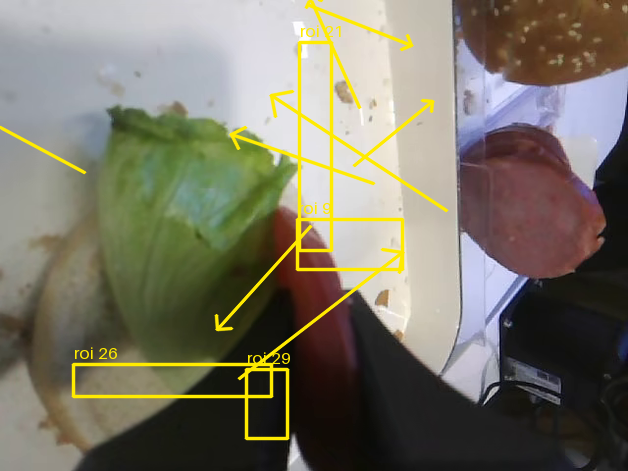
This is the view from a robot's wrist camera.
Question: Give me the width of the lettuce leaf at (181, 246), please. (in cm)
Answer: Around 4.2 cm, I'd say.

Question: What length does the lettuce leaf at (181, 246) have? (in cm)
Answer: Roughly 6.3 cm at its longest.

